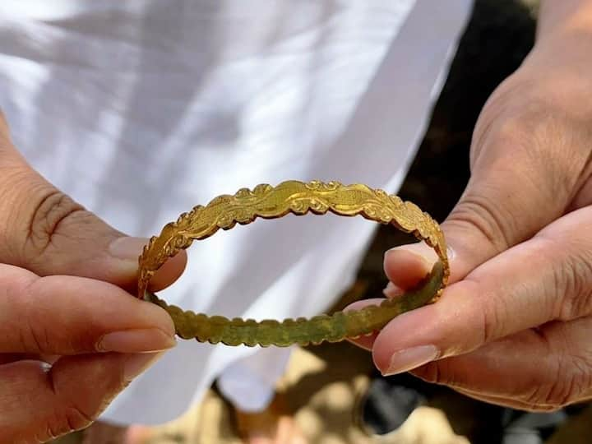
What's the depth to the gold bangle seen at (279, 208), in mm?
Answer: About 238 mm.
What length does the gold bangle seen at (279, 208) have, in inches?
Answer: About 2.5 in.
